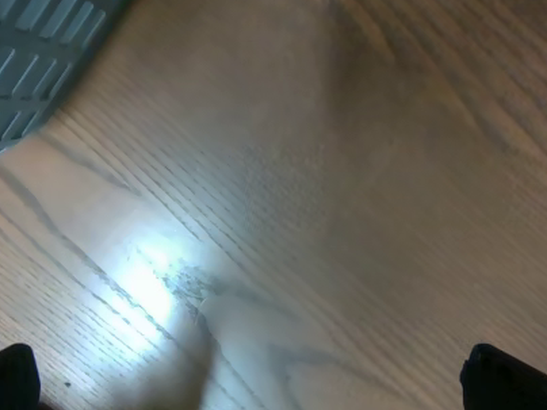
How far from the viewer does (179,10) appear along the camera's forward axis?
11.77 inches

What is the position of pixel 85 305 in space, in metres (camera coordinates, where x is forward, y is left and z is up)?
(0.334, 0.148, -0.079)

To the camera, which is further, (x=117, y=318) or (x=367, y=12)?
(x=117, y=318)

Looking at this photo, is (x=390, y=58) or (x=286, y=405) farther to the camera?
(x=286, y=405)

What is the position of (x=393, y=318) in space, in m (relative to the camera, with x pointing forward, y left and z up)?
(0.331, -0.088, -0.085)

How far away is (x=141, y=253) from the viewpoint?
32.7 cm

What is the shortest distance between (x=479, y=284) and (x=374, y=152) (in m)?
0.124

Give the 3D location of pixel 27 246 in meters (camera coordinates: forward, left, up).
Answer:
(0.328, 0.191, -0.033)

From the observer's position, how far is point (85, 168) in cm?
31.7

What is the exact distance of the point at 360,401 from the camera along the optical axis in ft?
1.125

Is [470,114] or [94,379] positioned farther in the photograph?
[94,379]

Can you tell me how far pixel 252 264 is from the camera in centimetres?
32.7

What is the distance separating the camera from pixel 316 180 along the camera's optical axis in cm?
31.6

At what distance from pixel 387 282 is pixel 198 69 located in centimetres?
20.4

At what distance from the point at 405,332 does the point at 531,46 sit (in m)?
0.214

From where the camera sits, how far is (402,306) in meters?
0.330

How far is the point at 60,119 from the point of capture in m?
0.312

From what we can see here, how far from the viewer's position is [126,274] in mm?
330

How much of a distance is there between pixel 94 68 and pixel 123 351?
0.217 metres

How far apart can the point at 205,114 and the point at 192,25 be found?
0.198ft

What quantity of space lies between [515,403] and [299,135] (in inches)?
9.89
